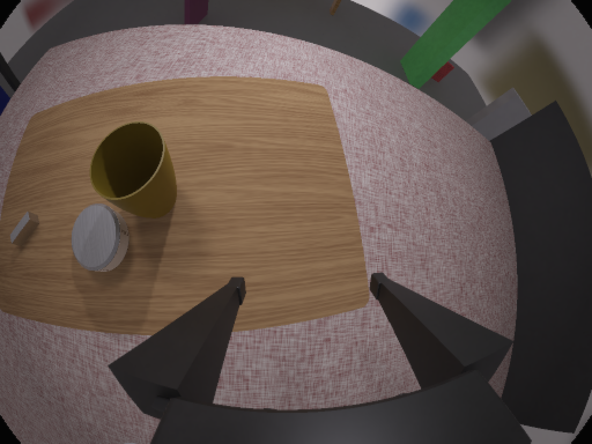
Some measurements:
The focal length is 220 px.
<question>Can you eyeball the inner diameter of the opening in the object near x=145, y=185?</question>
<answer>3 inches</answer>
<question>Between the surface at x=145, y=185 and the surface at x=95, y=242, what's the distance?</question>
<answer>5 inches</answer>
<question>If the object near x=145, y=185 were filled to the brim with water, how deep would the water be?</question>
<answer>4 inches</answer>
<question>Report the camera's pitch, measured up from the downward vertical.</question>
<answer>22 deg</answer>
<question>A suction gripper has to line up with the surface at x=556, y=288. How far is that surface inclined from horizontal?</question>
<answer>90 deg</answer>
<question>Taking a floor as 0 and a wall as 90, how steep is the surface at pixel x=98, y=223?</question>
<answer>0 deg</answer>
